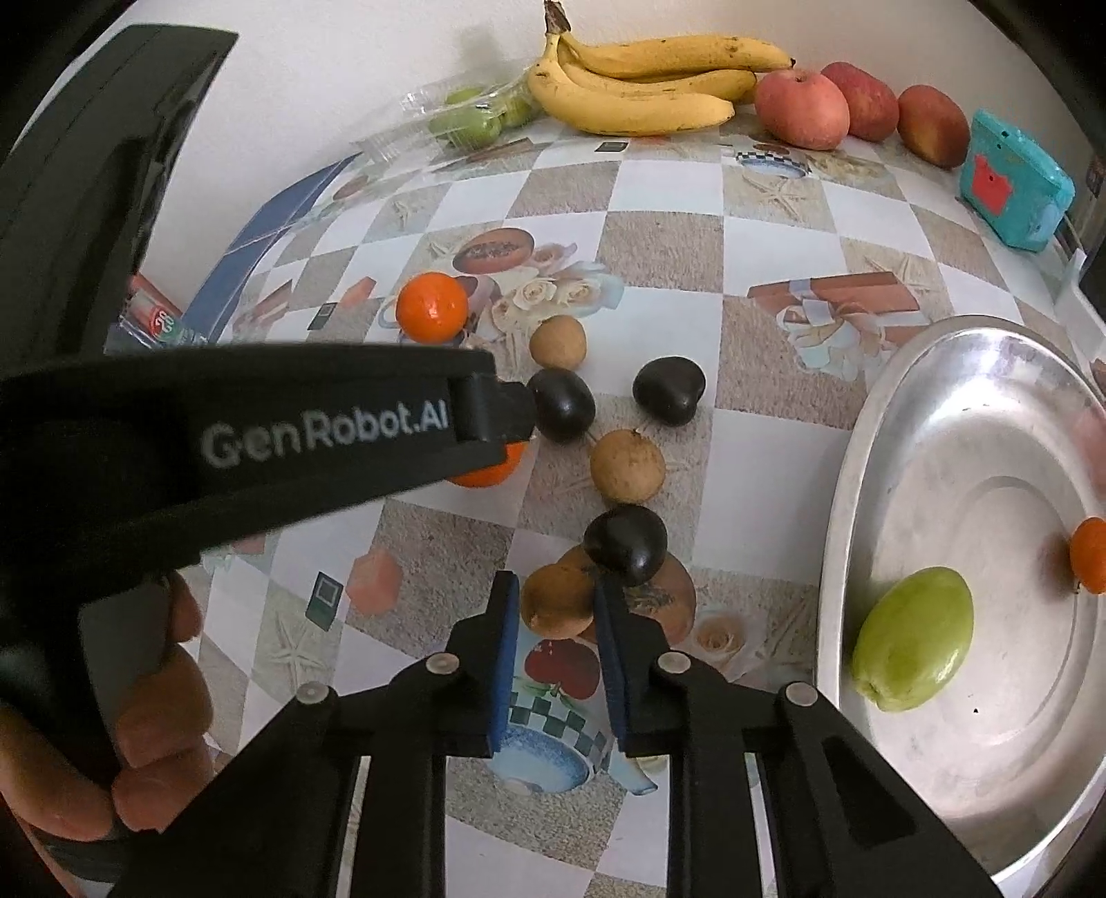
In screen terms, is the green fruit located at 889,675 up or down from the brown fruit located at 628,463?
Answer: down
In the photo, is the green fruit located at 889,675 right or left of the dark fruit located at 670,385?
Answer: right
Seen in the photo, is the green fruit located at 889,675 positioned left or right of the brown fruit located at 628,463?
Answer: right
